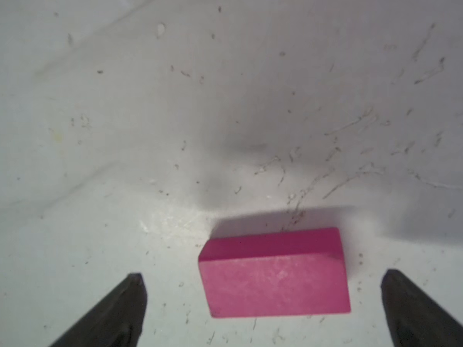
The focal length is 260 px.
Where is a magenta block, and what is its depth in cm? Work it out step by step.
Position in the image: (274, 274)
Edge pixels: (203, 282), (345, 269)
Size in pixels = √((345 - 203)² + (282 - 269)²) = 143 px
True size ≈ 6.0 cm
Distance = focal length × true size / size in pixels = 260 × 6.0 / 143 = 10.9 cm
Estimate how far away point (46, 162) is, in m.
0.12
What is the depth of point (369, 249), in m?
0.11
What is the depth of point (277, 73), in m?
0.10
